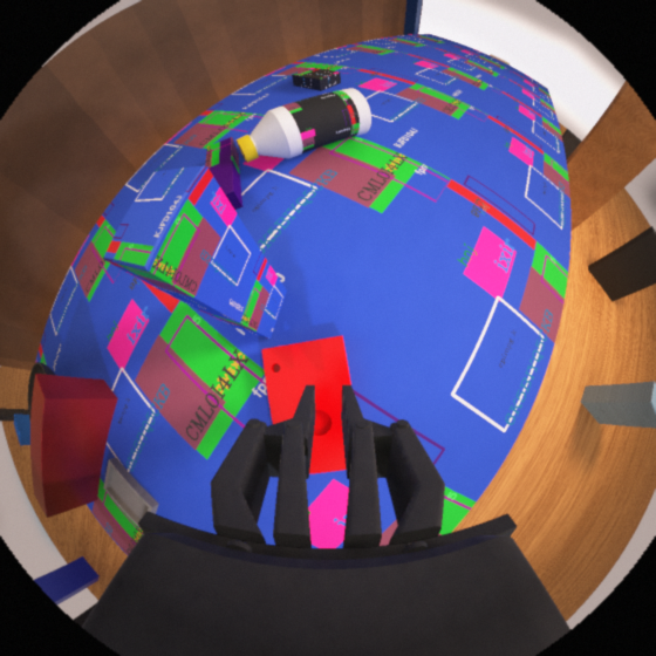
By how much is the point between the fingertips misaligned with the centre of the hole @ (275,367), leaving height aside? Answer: 0.044 m
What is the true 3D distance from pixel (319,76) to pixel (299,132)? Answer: 0.229 m
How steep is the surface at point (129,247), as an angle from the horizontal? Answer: 0°
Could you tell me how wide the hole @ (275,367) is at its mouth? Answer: 0.007 m
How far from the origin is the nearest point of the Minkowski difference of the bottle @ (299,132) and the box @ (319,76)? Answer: 0.125 m
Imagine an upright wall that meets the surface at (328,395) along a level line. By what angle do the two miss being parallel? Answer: 90°
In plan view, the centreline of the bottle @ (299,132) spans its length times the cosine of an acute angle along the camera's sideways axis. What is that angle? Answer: 28°
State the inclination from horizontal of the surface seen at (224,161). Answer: 0°
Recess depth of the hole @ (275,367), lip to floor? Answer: 0.005 m
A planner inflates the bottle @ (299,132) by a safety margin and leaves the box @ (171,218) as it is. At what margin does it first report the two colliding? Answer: 0.132 m
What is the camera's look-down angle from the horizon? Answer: 78°
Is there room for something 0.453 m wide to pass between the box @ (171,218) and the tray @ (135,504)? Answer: no
